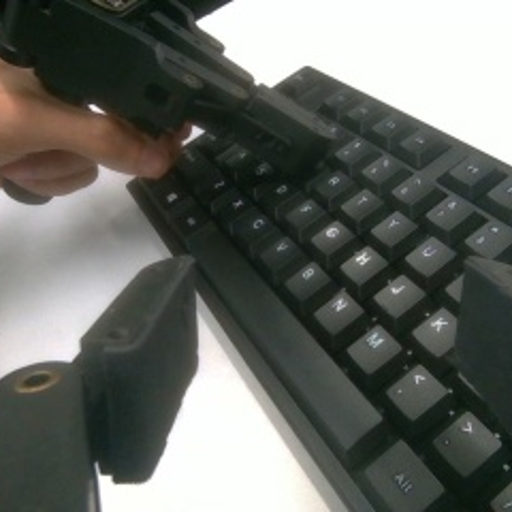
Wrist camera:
In a list sorted by decreasing x-coordinate, would an object exactly at the image centre come after or before the space bar?
a: after b: before
a
If the space bar were pushed sideways toward the image's nearest edge, would it go left or right?
a: left b: right
b
